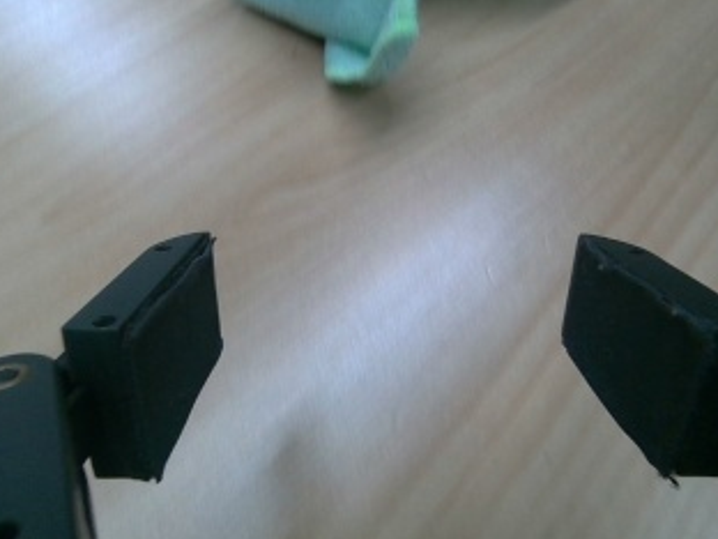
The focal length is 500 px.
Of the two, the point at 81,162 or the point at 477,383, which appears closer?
the point at 477,383

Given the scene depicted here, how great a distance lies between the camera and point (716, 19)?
0.792ft

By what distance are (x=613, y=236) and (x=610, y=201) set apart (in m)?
0.016

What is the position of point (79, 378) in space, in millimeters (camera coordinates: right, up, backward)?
(-41, -16, -73)

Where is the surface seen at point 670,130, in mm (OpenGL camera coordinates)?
(131, 58, -208)

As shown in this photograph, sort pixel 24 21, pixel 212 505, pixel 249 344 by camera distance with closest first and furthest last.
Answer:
1. pixel 212 505
2. pixel 249 344
3. pixel 24 21

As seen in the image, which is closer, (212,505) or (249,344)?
(212,505)

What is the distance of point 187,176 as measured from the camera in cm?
19.7

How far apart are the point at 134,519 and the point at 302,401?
0.057 m

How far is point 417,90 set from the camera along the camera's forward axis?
218mm

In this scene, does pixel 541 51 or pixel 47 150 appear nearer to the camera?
pixel 47 150

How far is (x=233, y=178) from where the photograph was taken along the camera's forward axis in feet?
0.644

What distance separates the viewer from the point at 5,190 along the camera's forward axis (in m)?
0.194

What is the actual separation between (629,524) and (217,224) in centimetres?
16.3

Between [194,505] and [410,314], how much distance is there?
0.087 metres

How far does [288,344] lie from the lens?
6.47 inches

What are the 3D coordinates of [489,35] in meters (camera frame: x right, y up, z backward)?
(0.061, 0.110, -0.235)

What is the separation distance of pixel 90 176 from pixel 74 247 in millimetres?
33

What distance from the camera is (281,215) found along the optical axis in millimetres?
188

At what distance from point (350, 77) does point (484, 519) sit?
17.3 centimetres

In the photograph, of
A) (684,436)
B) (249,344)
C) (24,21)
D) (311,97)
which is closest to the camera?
(684,436)

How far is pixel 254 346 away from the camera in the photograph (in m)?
0.164

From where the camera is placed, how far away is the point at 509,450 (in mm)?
149
